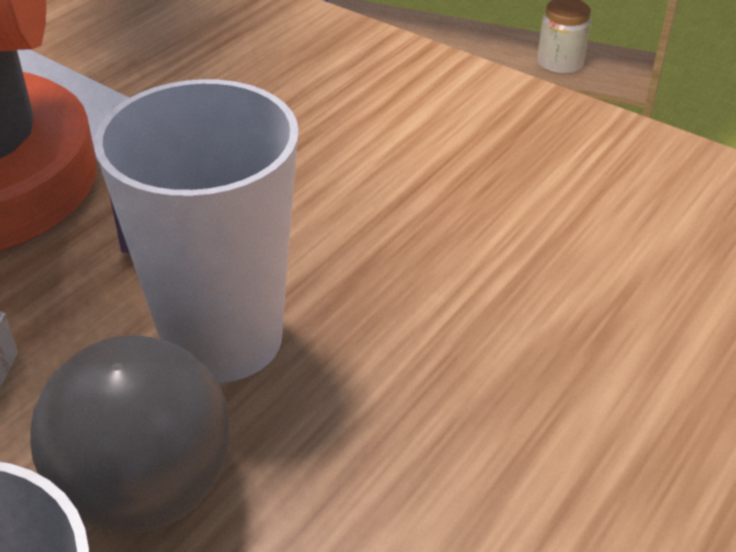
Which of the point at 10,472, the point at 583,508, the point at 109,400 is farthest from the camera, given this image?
the point at 583,508

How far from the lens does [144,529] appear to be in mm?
363

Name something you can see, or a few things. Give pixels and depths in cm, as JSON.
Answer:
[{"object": "cup", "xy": [207, 235], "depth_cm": 37.5}]

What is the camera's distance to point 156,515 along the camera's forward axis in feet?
1.167

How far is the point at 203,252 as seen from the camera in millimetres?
382

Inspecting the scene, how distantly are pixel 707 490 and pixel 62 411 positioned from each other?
24.9cm

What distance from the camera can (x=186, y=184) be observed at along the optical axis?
17.28 inches

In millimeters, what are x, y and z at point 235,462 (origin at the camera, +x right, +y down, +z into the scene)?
(-54, 76, 412)

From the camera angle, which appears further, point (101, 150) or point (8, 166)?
point (8, 166)

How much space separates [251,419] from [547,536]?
130 mm

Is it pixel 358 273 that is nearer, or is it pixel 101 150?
pixel 101 150

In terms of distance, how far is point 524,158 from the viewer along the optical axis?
0.568m

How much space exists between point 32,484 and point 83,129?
0.260 meters

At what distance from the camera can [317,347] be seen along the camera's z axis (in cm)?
46.0

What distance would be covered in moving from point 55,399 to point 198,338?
80 mm

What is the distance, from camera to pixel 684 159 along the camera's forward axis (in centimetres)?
56.9

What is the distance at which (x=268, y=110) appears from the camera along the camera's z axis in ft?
1.344

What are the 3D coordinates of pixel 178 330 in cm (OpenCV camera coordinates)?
(-7.9, 2.3, 42.1)
